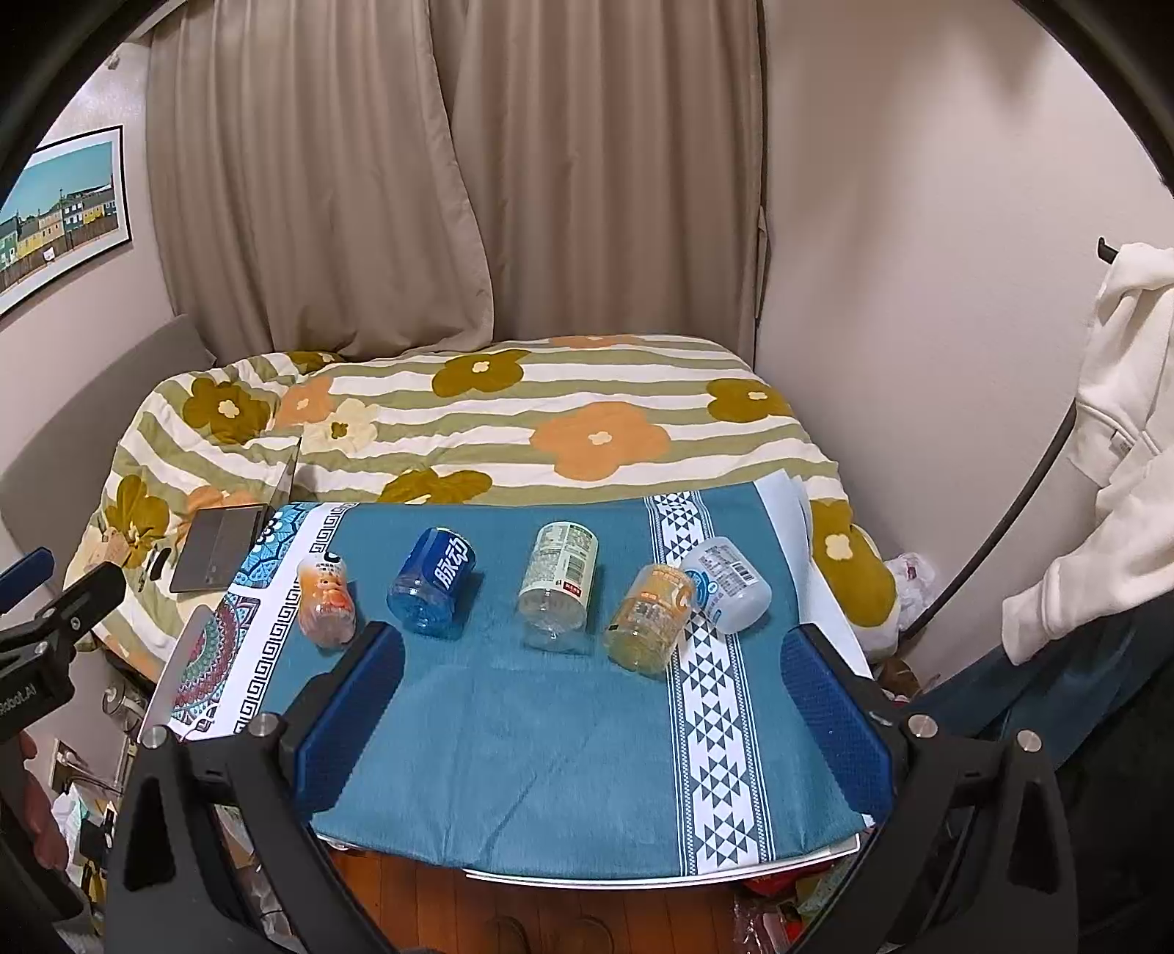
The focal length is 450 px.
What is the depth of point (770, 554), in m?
0.460
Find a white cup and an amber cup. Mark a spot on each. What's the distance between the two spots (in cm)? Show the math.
White cup: at (727, 584), depth ≈ 36.8 cm
Amber cup: at (651, 618), depth ≈ 34.5 cm
Gap across the image ≈ 7.2 cm
Depth gap = 36.8 - 34.5 = 2.3 cm
Total distance = √(gap across the image² + depth gap²) = √(7.2² + 2.3²) = 7.6 cm
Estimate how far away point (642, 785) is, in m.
0.290
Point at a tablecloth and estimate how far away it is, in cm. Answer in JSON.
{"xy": [551, 749], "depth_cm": 31.6}
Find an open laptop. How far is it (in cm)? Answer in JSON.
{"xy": [221, 540], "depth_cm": 73.9}
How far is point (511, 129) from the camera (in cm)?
102.5
